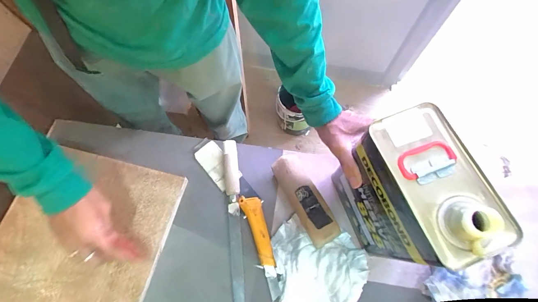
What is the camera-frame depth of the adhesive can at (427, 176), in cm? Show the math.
Edges: (369, 125), (467, 267)
Real span across the view ~ 24.5 cm
Span in the image = sqrt((467 - 369)**2 + (267 - 125)**2) = 173 px
Focal length ~ 270 px
Depth = focal length * real span / span in the image = 270 * 24.5 / 173 = 38.2 cm
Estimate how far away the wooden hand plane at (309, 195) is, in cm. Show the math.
Edges: (280, 157), (330, 241)
Real span across the view ~ 18.1 cm
Span in the image = sqrt((330 - 280)**2 + (241 - 157)**2) = 98 px
Depth = focal length * real span / span in the image = 270 * 18.1 / 98 = 49.9 cm
